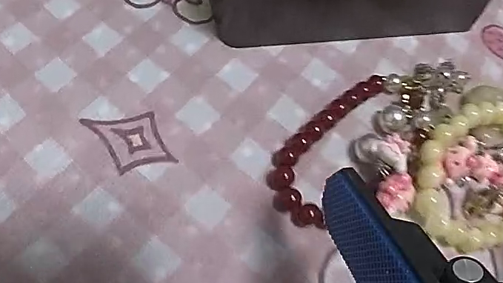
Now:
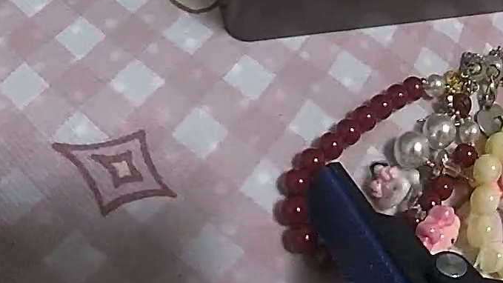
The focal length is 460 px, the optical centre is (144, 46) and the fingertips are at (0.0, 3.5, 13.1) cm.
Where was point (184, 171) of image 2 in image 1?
[184, 143]
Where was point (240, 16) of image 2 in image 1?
[231, 28]
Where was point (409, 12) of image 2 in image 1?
[373, 30]
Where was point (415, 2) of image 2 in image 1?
[379, 22]
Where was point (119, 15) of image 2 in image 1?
[134, 23]
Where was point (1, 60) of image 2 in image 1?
[36, 54]
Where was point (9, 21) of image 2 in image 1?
[43, 24]
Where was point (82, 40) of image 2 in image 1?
[104, 41]
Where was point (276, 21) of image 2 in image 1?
[261, 32]
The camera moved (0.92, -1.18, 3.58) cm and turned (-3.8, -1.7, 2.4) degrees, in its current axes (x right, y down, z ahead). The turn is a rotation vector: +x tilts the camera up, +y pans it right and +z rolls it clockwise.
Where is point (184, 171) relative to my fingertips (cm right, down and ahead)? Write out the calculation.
Same point in image 1: (184, 143)
Lens distortion: small
Without the rotation = (184, 143) rotated by (3.8, 1.7, -2.4) degrees = (201, 110)
Parallax in y = 110 - 171 = -61 px
Pixels from centre = 110 - 46 = 64 px
Depth = (focal length · move down - pixels from centre · move ahead) / parallax = (460 · (-1.18) - 64 · 3.58) / (-61) = (-542.8 - 229.12) / (-61) = -771.92 / (-61) = 12.7 cm
Right of the camera = (x - centre x) · depth / focal length = (184 - 144) · 12.7 / 460 = 1.1 cm
Down from the camera = (y - centre y) · depth / focal length = (171 - 46) · 12.7 / 460 = 3.5 cm
From the fingertips = (right, down, depth) - fingertips = (1.1, 3.5, 12.7) - (0.0, 3.5, 13.1) = (1.1, 0.0, -0.4) cm
Is that point where the fingertips would close? yes
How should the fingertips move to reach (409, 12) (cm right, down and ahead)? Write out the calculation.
Same point in image 1: (373, 30)
Lens distortion: large, but it mostly cancels out here
Without the rotation = (373, 30) rotated by (3.8, 1.7, -2.4) degrees = (390, -11)
Parallax in y = -11 - 12 = -23 px
Pixels from centre = -11 - 46 = -57 px
Depth = (focal length · move down - pixels from centre · move ahead) / parallax = (460 · (-1.18) - (-57) · 3.58) / (-23) = (-542.8 - (-204.06)) / (-23) = -338.74 / (-23) = 14.7 cm
Right of the camera ≈ 9.6 cm
Down from the camera ≈ -1.2 cm
From the fingertips = (right, down, depth) - fingertips = (9.6, -1.2, 14.7) - (0.0, 3.5, 13.1) = (9.6, -4.7, 1.6) cm
Is that point where the fingertips would close? no
